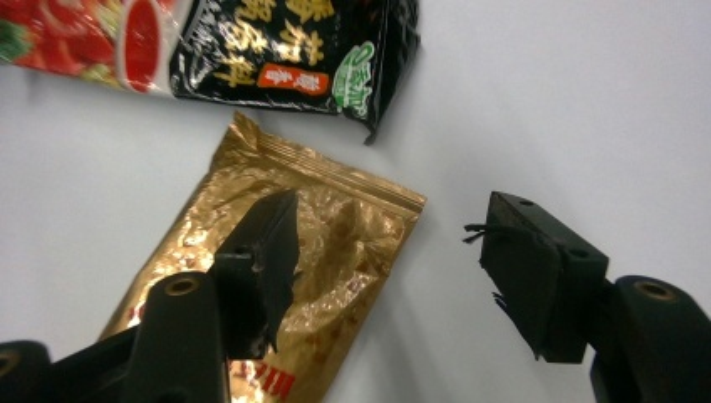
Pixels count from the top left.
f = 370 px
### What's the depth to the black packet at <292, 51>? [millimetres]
181

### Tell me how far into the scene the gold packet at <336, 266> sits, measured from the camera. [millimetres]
151

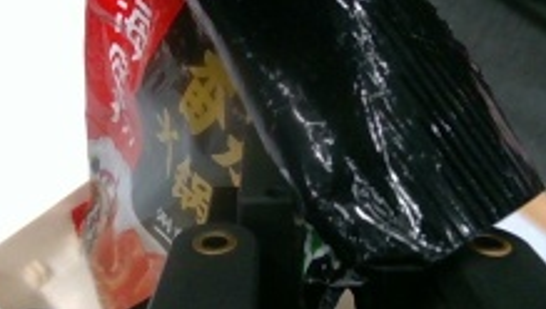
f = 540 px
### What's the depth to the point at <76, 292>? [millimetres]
263

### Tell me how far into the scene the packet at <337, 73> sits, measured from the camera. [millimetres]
76

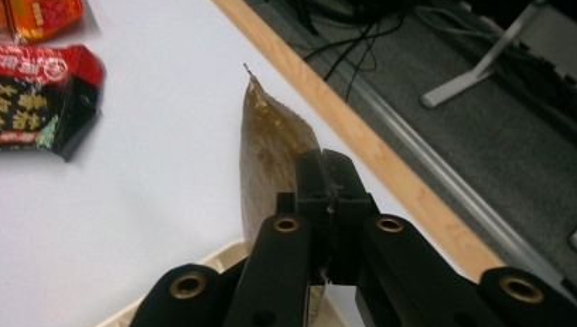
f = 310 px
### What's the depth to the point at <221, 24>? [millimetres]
463

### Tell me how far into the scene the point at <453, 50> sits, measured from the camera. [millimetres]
1584

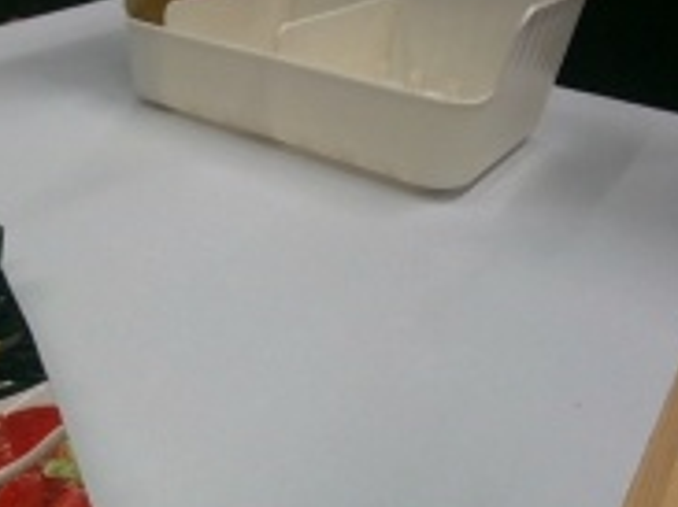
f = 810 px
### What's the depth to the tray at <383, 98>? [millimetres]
388

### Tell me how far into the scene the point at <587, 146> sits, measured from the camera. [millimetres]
489

